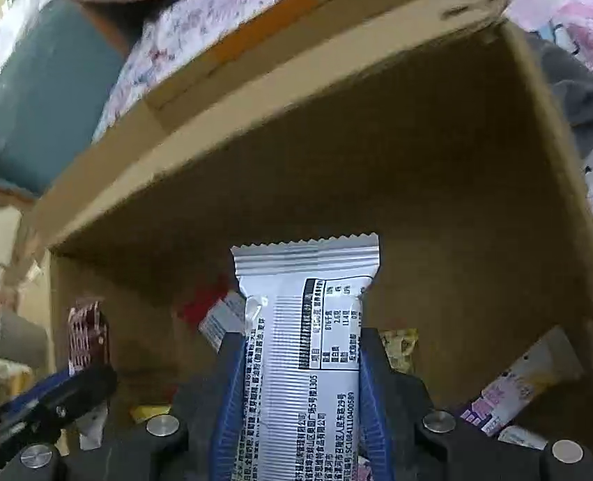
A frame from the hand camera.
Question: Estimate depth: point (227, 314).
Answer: 10.2 in

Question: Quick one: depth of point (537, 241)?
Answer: 7.3 in

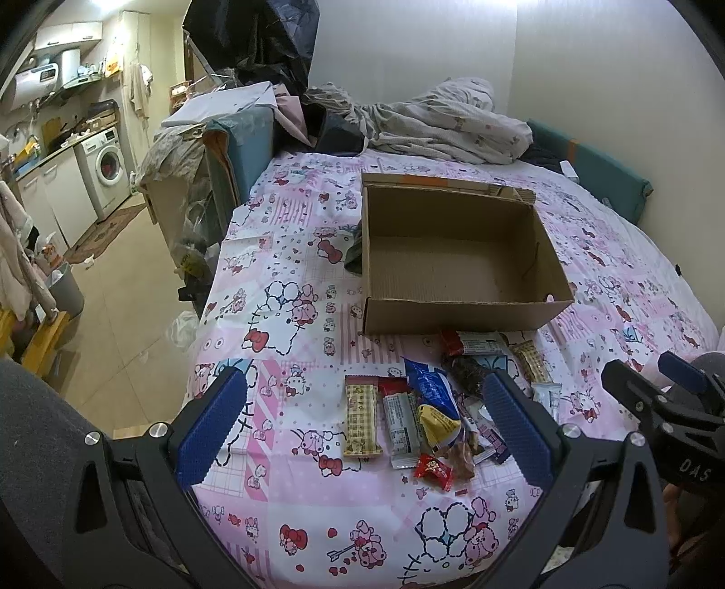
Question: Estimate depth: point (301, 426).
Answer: 10.5 in

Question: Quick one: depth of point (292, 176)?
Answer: 28.2 in

